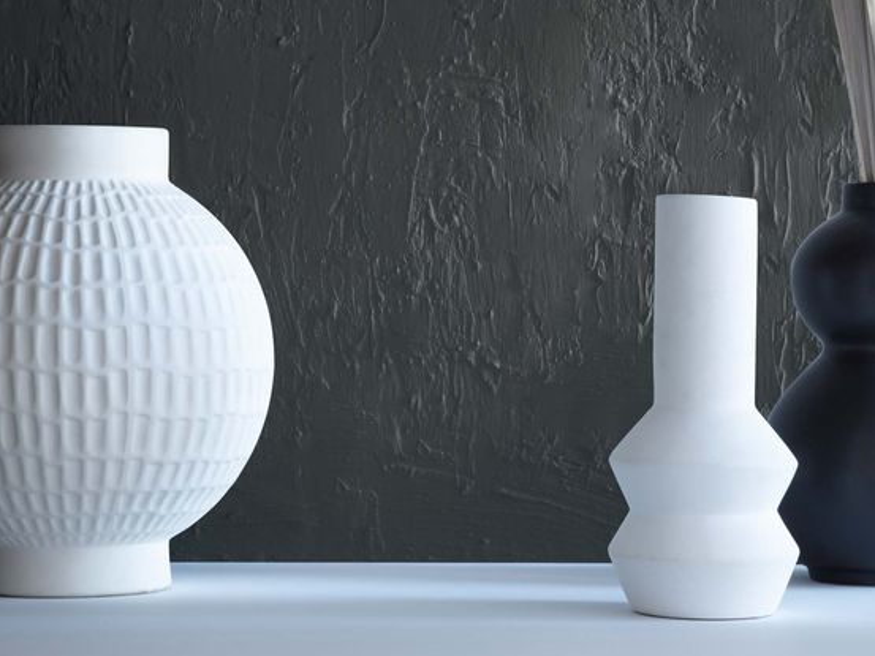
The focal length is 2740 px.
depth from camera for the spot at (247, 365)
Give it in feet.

5.3 ft.

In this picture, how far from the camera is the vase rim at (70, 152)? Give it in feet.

5.4 ft.

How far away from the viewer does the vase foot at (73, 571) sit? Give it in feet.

5.2 ft.

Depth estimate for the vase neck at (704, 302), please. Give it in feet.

5.2 ft.

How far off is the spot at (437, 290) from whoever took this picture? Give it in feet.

6.0 ft.

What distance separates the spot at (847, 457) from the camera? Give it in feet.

5.4 ft.

